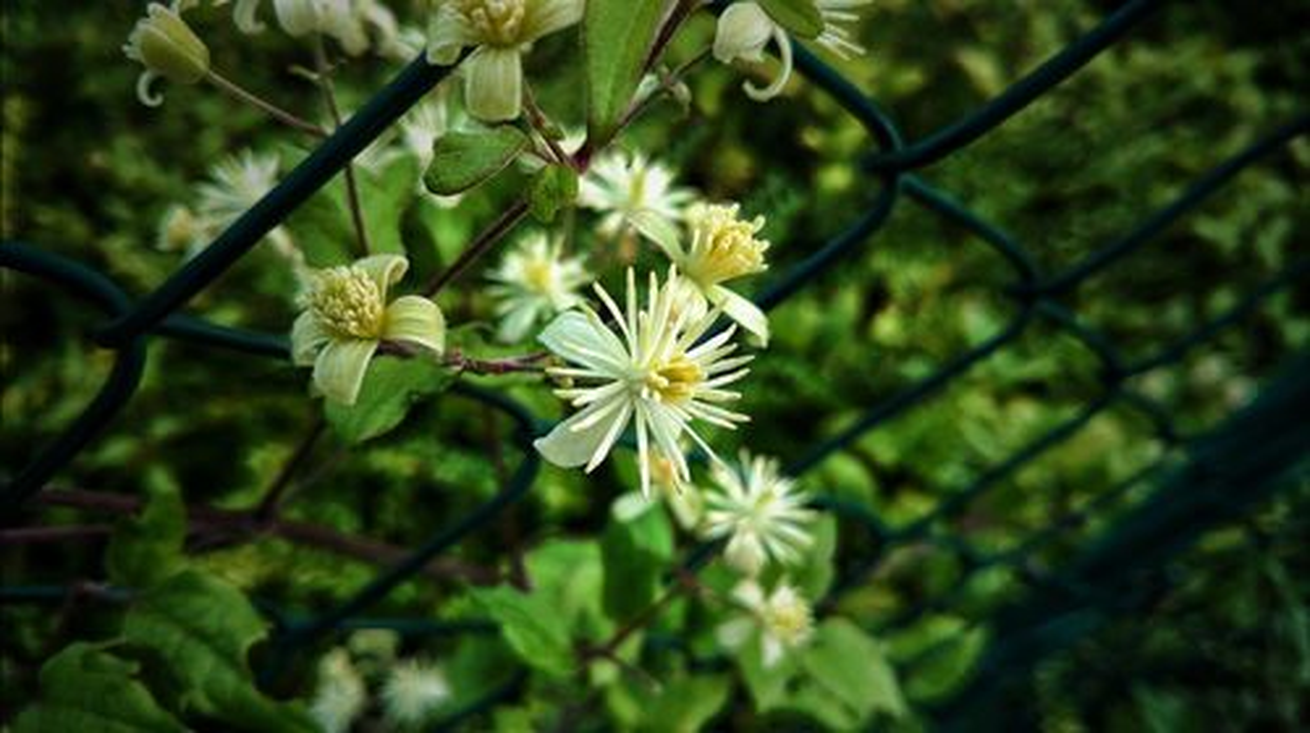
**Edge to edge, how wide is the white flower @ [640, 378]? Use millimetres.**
23 millimetres

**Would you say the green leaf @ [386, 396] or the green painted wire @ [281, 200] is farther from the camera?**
the green leaf

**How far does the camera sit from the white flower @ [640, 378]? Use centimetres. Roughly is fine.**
18 centimetres

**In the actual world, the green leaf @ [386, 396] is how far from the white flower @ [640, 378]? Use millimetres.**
32 millimetres

